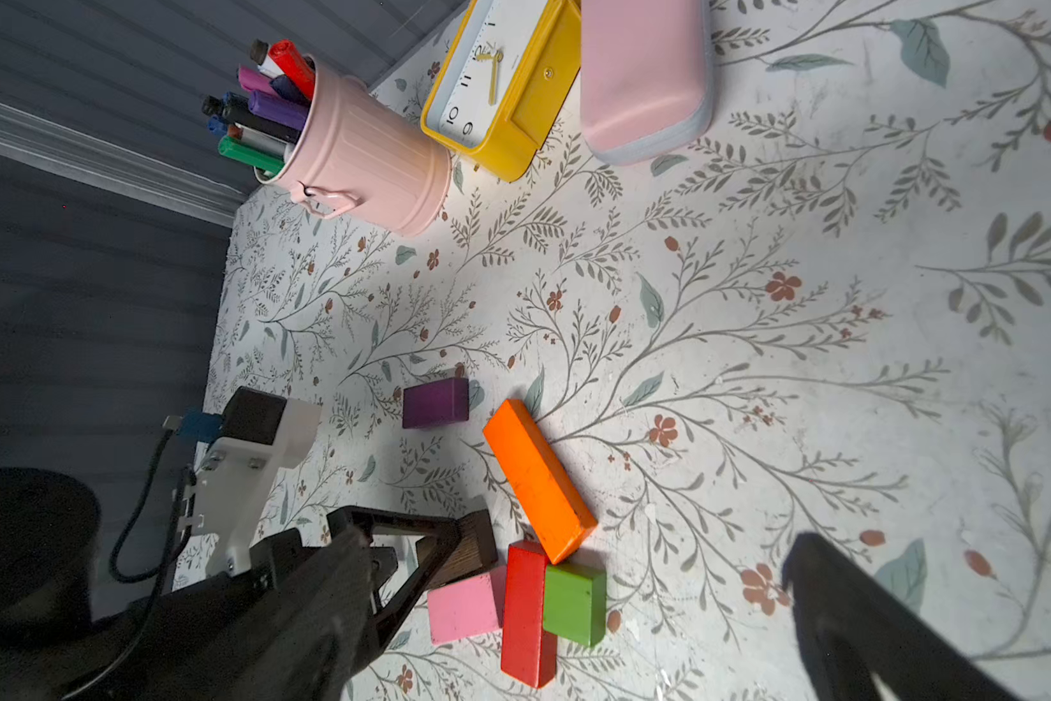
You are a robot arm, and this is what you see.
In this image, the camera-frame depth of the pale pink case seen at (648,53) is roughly 22.6 centimetres.
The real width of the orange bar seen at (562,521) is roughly 3.2 centimetres.
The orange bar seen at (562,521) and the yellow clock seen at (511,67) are 28.3 centimetres apart.
